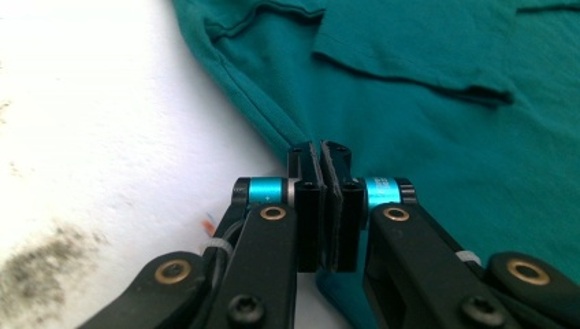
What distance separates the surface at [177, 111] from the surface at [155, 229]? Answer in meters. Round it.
0.05 m
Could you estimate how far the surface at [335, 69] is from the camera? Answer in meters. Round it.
0.15 m
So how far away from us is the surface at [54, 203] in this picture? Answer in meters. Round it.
0.11 m
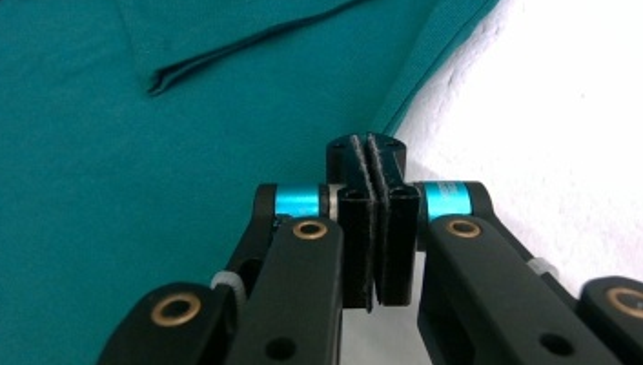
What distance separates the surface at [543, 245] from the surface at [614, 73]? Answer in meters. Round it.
0.06 m
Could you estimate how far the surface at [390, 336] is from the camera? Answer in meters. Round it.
0.10 m
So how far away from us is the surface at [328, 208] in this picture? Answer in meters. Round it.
0.09 m
